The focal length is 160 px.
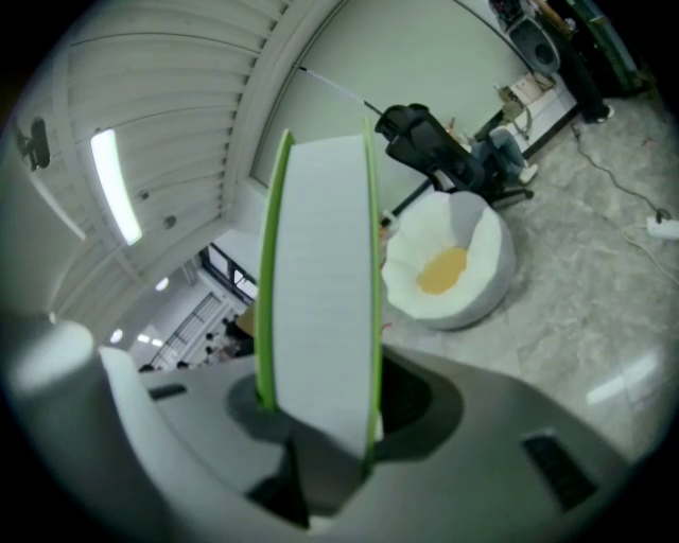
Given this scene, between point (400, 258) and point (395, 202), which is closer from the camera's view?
point (400, 258)

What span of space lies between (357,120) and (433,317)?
2.039 metres

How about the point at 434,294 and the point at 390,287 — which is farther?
the point at 390,287

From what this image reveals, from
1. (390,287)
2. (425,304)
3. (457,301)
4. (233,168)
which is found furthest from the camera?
(233,168)

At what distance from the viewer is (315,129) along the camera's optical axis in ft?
5.230

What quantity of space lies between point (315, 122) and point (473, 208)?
6.430 feet

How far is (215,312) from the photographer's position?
18.706 ft

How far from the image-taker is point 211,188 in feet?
6.733

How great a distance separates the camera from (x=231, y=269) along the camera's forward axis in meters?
5.031

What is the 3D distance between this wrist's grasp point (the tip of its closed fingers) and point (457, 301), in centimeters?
82.3

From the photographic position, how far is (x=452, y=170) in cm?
86.1

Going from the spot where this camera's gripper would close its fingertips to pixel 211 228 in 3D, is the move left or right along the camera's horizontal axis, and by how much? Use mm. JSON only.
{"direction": "left", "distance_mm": 2576}

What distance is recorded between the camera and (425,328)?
1.016 meters

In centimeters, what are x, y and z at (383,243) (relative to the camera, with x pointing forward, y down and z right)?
(174.8, -26.2, 46.5)

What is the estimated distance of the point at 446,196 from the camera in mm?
860

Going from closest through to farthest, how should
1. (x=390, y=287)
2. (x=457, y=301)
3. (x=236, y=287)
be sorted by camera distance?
1. (x=457, y=301)
2. (x=390, y=287)
3. (x=236, y=287)

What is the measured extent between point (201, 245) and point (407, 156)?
341.1cm

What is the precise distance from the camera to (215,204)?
2.415 metres

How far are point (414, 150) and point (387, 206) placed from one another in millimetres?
1021

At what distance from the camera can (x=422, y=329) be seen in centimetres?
103.6

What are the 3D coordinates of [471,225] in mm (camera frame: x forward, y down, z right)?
(742, -234, 732)

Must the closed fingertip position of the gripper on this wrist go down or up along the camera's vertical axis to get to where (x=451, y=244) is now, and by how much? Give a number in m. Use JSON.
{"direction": "up", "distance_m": 0.203}

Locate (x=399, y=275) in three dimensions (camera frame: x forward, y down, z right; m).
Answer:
(1.109, 0.062, 0.413)

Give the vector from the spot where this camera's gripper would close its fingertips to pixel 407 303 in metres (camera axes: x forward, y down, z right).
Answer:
(0.849, 0.184, 0.425)

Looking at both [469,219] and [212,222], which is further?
[212,222]

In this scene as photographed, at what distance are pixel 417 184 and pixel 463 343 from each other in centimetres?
168.5

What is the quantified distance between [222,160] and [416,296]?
3.106 meters
